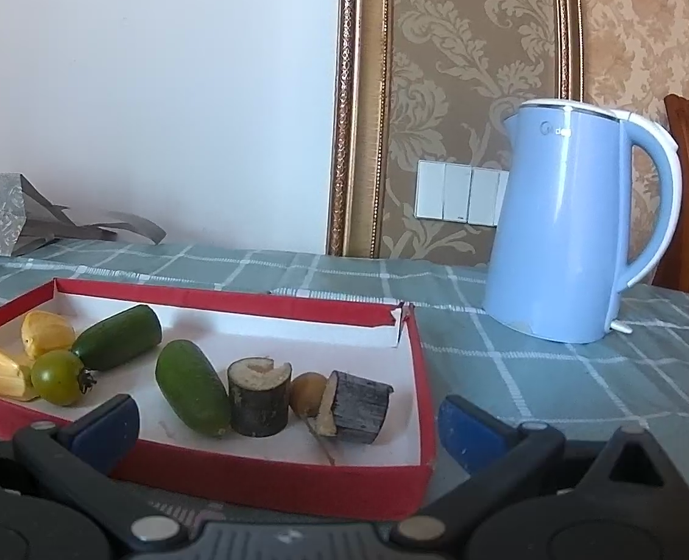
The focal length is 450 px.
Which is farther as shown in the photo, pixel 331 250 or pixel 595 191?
pixel 331 250

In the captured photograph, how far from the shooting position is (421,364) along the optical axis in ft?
0.882

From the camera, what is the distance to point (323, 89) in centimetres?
74.1

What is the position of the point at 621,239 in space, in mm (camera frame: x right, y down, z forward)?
(281, -41, 395)

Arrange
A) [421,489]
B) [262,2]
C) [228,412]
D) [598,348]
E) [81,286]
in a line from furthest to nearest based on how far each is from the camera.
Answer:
[262,2]
[598,348]
[81,286]
[228,412]
[421,489]

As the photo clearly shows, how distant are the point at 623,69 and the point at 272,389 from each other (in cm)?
86.1

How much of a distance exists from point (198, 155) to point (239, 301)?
0.509 m

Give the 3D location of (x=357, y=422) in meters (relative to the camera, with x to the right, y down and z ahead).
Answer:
(0.008, 0.072, 0.222)

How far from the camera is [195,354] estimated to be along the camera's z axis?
26.0 cm

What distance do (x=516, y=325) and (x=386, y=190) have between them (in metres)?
0.338

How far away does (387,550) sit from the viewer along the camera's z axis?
0.172 ft

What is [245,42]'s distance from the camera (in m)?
0.717

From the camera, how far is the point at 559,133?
392 millimetres

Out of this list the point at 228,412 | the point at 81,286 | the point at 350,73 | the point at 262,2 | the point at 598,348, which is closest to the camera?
the point at 228,412

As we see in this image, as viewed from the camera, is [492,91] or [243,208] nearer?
[492,91]

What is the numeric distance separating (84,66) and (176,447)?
0.855m

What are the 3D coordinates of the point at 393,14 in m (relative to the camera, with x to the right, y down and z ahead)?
(0.088, -0.413, 0.622)

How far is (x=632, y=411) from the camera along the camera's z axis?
0.289 m

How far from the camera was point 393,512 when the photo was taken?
7.24 inches

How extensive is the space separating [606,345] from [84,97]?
37.09 inches

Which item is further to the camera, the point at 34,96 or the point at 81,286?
the point at 34,96

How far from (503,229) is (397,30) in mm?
381

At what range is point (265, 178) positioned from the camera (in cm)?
78.4
